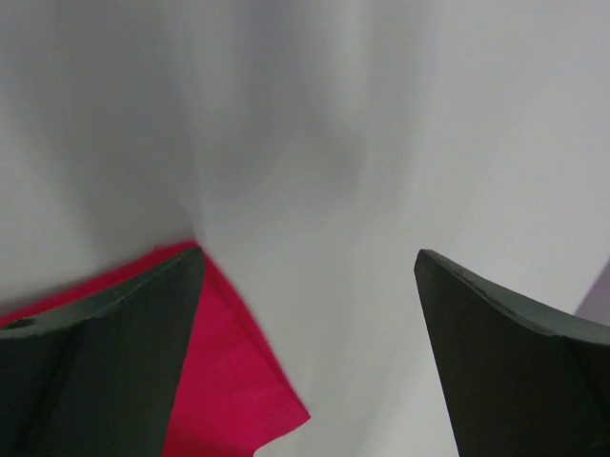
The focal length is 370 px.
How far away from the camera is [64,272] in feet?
0.458

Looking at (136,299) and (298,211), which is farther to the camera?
(298,211)

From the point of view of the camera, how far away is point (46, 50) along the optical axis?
10.7 cm

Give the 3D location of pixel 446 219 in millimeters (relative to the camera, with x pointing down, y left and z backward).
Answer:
(-7, -78, -211)

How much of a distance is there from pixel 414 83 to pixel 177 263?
4.80 inches

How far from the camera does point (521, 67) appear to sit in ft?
0.584

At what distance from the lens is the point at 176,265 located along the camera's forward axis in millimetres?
121

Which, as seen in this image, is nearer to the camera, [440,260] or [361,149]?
[440,260]

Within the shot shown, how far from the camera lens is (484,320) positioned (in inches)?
3.74

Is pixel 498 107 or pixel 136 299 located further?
pixel 498 107

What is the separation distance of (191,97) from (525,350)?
123 millimetres

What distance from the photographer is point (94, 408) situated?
73mm

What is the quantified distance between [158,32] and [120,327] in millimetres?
90

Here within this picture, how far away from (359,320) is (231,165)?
12.7 cm

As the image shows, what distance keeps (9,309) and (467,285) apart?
16.1 cm

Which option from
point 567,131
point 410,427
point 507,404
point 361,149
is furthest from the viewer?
point 410,427

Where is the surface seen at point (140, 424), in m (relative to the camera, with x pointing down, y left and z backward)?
(0.050, 0.044, -0.095)

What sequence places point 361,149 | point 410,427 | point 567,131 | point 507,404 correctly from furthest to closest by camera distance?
point 410,427, point 567,131, point 361,149, point 507,404

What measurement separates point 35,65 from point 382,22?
118 millimetres

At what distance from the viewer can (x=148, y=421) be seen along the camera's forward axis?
0.328 ft

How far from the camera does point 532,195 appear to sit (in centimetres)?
23.2

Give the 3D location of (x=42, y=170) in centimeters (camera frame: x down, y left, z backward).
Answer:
(-2.0, 8.8, -12.1)

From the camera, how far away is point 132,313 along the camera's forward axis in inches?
3.52
